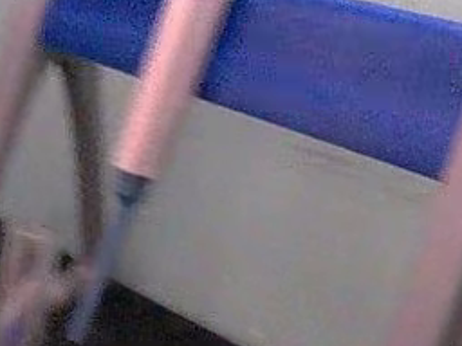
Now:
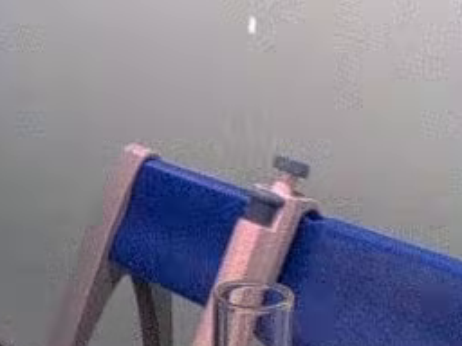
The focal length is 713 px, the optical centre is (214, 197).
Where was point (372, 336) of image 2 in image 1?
[305, 86]
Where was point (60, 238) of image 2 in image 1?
out of view
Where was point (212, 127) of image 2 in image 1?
out of view
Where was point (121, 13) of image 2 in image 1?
out of view
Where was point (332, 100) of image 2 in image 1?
out of view
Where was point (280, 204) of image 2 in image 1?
out of view
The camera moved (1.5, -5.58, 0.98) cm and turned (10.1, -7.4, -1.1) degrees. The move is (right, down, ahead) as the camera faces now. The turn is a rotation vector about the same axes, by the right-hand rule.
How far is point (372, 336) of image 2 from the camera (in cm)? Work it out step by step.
Match in image 1: (305, 86)
Lens distortion: small
Without the rotation = (305, 86) rotated by (-10.1, 7.4, 1.1) degrees = (400, 214)
Shift in y = 214 - 336 = -122 px
Pixels from centre = 214 - 197 = 17 px
Depth = (focal length · move down - pixels from centre · move ahead) / shift = (713 · (-5.58) - 17 · 0.98) / (-122) = (-3978.54 - 16.66) / (-122) = -3995.2 / (-122) = 32.7 cm
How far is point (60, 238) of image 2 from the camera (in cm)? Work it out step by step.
Match in image 1: out of view, so can't triangulate
Estimated depth ≈ 68.5 cm
